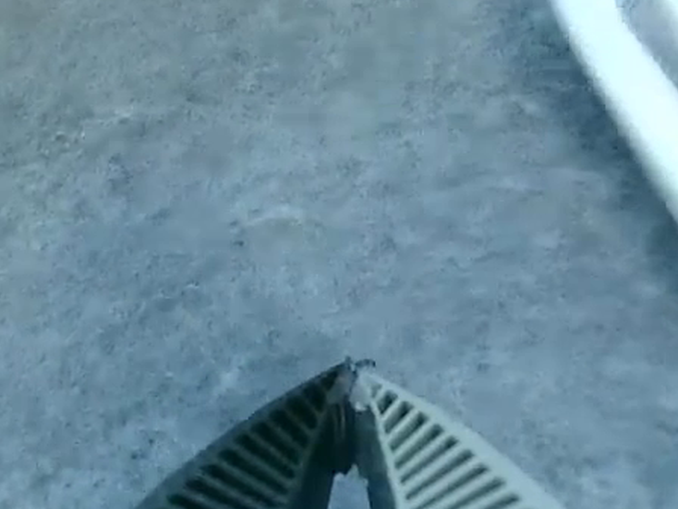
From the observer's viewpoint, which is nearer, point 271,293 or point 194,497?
point 194,497

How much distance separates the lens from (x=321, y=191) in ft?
0.555

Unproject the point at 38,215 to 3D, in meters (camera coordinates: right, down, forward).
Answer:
(-0.087, -0.011, 0.205)

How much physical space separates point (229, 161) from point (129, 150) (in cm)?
3.4

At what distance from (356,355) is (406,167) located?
0.046 metres

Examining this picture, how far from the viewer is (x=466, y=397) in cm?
14.5

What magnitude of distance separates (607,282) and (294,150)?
0.270 ft

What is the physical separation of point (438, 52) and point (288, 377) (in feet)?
0.282

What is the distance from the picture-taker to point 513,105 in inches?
6.13

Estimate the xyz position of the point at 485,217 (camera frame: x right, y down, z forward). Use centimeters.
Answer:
(3.3, -0.8, 15.2)

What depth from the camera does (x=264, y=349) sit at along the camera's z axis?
165 mm

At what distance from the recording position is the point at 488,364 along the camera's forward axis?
0.474 ft

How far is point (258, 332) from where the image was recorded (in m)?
0.167

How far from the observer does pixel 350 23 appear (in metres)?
0.178

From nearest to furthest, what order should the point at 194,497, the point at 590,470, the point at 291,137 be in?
the point at 194,497 < the point at 590,470 < the point at 291,137

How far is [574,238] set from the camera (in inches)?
5.65

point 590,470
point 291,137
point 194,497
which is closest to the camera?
point 194,497

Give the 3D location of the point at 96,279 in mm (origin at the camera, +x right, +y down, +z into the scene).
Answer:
(-66, 7, 191)

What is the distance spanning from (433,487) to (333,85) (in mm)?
110

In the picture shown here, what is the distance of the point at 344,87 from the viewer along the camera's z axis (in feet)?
0.572

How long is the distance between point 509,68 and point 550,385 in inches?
2.86

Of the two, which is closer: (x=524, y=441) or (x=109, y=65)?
(x=524, y=441)
